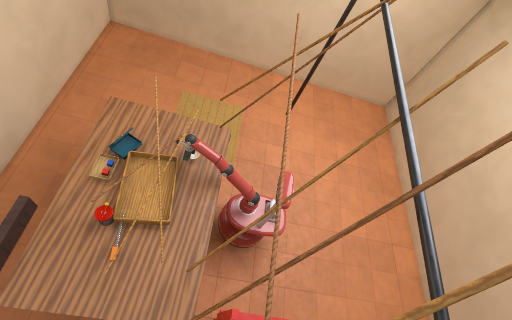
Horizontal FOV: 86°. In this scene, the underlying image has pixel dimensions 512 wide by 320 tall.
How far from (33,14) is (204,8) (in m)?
1.785

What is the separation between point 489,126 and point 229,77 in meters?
2.966

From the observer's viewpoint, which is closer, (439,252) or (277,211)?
(277,211)

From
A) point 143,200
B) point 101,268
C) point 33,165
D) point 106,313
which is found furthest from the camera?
point 33,165

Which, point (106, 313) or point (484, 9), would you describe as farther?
point (484, 9)

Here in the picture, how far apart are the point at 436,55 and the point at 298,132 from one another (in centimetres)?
207.2

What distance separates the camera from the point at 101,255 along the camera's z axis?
1.634 metres

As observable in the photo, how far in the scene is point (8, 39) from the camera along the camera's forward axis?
2099mm

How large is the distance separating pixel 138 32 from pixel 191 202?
2905 mm

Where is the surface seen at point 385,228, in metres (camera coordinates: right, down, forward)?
(1.518, 0.803, 3.238)

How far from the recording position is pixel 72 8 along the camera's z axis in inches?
110.18

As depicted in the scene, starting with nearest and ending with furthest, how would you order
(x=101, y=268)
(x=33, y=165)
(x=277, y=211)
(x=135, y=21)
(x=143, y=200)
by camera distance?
(x=277, y=211) < (x=101, y=268) < (x=143, y=200) < (x=33, y=165) < (x=135, y=21)

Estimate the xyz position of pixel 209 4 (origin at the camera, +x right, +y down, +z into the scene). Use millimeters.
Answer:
(-568, -1900, 3374)

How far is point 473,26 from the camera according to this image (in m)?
3.168

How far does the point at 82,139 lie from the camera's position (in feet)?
8.977

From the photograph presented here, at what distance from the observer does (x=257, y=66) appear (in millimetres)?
4059

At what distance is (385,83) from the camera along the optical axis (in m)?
4.075

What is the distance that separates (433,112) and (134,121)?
341.7cm

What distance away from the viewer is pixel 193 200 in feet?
6.455

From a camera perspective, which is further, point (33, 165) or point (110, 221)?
point (33, 165)

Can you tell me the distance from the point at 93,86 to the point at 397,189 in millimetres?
3893

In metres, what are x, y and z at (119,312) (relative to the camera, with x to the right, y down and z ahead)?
(-0.752, 0.840, 1.521)

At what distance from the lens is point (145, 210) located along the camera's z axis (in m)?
1.826
